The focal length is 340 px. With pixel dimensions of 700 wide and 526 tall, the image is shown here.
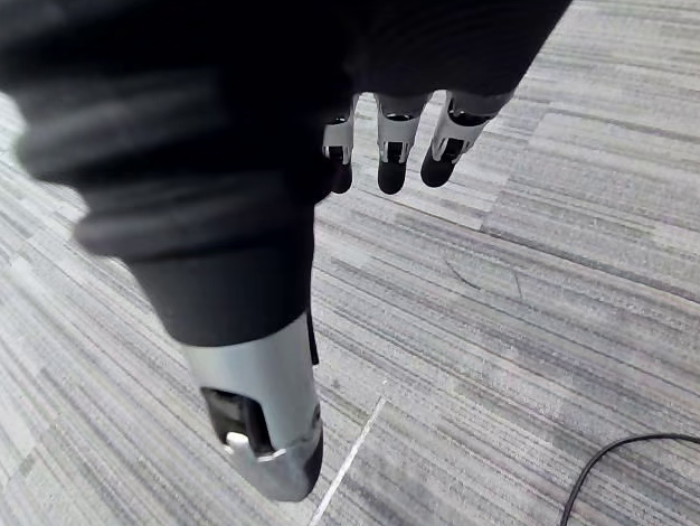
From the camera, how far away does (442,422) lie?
0.45 metres

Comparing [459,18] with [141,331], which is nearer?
[459,18]

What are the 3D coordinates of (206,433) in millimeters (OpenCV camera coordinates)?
(-222, 263, 506)

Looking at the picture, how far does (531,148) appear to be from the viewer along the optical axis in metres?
0.64

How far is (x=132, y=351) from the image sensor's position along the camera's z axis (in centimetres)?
61.0

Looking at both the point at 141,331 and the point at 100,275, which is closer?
the point at 141,331

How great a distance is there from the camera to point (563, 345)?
46.2cm

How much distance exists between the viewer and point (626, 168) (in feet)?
1.87

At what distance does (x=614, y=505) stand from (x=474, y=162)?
0.54 metres

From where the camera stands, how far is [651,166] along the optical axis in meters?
0.56

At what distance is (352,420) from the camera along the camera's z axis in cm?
47.4

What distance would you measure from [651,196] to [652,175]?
0.04 meters

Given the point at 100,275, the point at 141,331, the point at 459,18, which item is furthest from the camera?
the point at 100,275

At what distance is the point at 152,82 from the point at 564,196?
25.83 inches

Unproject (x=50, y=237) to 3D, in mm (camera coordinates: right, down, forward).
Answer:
(-760, -64, 835)

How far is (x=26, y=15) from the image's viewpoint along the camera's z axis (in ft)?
0.12

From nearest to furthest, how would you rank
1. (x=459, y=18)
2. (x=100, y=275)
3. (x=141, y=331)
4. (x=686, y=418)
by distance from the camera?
(x=459, y=18)
(x=686, y=418)
(x=141, y=331)
(x=100, y=275)

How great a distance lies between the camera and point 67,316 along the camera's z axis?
0.69m

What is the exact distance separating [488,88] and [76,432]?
0.76 metres

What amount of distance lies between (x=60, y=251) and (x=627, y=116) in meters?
1.23

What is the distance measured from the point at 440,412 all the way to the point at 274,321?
0.46m

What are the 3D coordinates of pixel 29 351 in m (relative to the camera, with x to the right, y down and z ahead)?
(-0.660, 0.183, 0.665)
